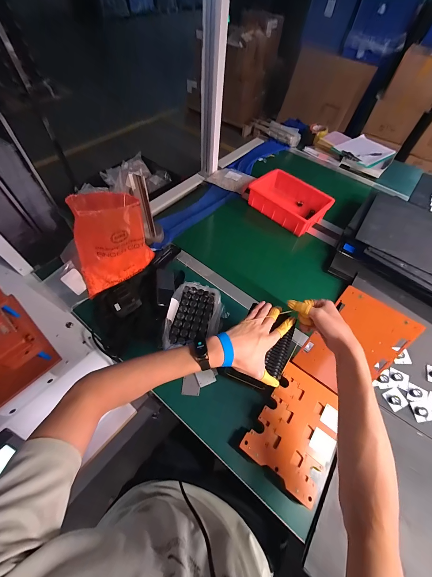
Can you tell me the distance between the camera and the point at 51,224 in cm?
145.6

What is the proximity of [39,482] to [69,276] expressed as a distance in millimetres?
550

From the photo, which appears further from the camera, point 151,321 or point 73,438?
point 151,321

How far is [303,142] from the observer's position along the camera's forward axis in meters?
1.276

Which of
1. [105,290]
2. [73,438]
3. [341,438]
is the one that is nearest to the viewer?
[73,438]

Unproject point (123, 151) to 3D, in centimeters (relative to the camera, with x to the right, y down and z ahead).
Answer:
(-71.7, -106.0, 180.2)

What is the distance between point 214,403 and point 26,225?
1.446 metres

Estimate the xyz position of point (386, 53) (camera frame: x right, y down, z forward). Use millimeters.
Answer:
(1377, -1891, 1869)

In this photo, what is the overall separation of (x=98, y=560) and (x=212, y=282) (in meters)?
0.617

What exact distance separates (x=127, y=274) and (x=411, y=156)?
2.426 m

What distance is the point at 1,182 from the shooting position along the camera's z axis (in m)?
1.144

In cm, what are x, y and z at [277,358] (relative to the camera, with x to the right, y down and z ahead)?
(12.0, 13.7, 45.1)

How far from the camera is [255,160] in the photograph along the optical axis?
1.148 m

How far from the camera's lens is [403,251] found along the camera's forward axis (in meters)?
0.753

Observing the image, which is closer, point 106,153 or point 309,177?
point 309,177

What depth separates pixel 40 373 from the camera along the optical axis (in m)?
0.553

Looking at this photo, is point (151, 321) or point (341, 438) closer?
point (341, 438)

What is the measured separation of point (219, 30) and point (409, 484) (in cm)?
125.9

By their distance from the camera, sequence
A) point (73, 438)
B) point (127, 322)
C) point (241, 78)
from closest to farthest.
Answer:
1. point (73, 438)
2. point (127, 322)
3. point (241, 78)

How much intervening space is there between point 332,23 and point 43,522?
306.8 cm

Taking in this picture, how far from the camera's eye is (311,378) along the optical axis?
58.5cm

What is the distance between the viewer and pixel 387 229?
796mm

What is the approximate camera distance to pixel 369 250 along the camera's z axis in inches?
29.33
